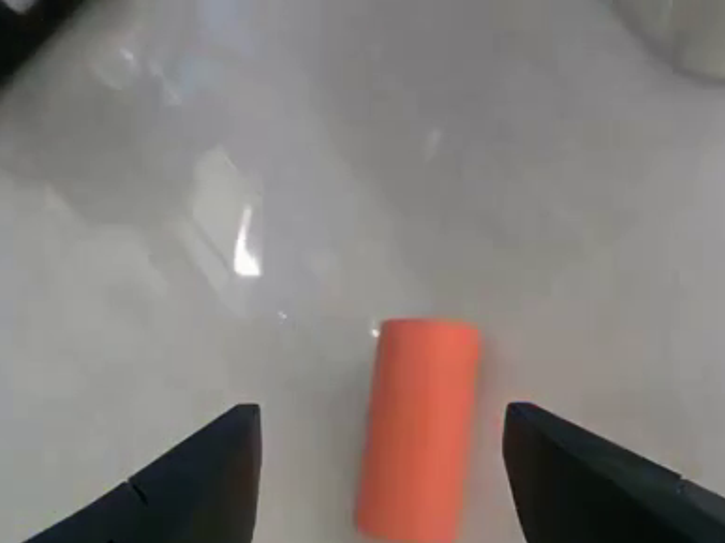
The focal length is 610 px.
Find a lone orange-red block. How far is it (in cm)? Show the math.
Pixel: (420, 431)
Edge pixels: (367, 425), (471, 439)
Span in pixels = sqrt((471 - 367)^2 + (439 - 425)^2) = 105 px
Physical span ≈ 3.0 cm
Distance = focal length * physical span / span in pixels = 610 * 3.0 / 105 = 17.4 cm
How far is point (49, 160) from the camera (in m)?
0.290
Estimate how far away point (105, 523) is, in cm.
6.4
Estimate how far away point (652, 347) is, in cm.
17.9
